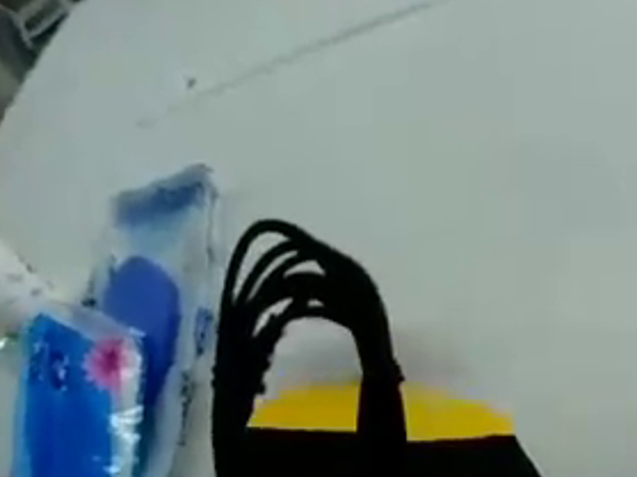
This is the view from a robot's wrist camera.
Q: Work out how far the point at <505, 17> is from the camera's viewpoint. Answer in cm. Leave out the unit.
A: 26.6
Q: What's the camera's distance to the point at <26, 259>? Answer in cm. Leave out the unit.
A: 40.3
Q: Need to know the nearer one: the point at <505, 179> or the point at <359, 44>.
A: point at <505, 179>
